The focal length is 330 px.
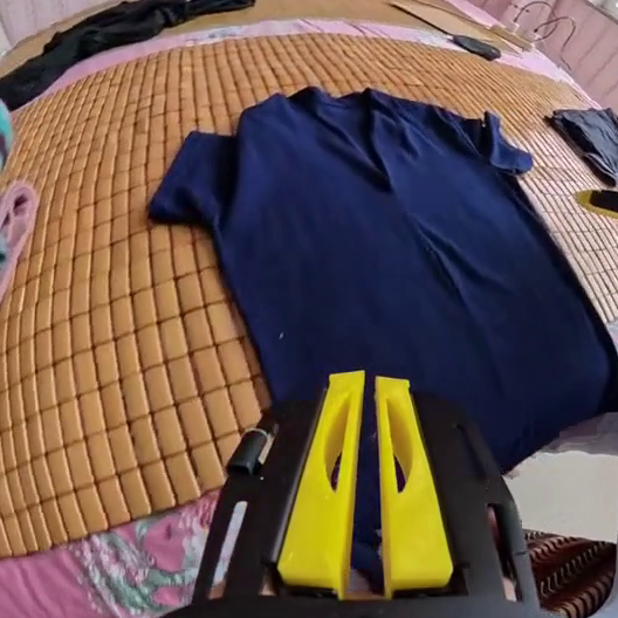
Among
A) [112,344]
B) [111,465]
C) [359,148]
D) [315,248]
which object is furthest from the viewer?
[359,148]

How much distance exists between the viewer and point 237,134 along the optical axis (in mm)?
434

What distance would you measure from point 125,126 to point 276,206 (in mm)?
326

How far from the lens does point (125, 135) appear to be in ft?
1.476

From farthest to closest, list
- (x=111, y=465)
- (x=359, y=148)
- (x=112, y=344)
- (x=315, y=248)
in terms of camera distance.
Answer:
(x=359, y=148) > (x=315, y=248) > (x=112, y=344) > (x=111, y=465)

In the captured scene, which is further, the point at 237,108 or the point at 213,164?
the point at 237,108

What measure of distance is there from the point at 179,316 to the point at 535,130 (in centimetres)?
79.8

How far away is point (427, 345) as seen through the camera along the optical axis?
31.7 cm

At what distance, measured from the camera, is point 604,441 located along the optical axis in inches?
15.56

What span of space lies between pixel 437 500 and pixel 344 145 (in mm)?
479

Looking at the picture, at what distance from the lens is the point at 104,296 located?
324 mm

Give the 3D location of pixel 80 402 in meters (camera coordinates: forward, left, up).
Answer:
(0.275, 0.227, -0.076)

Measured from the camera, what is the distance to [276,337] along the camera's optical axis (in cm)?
31.2

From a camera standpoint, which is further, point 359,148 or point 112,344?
point 359,148

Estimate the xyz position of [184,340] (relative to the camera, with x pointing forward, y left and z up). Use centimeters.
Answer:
(30.6, 11.9, -2.6)

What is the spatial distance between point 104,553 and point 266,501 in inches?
11.32

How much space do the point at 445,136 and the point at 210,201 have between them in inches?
15.61

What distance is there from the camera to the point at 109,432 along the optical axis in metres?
0.265

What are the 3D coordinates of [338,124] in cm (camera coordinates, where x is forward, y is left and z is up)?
(48.0, -3.5, 28.8)

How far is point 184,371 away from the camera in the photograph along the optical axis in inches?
11.51

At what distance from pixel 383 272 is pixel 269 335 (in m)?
0.140

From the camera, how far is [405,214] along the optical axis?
39.6cm
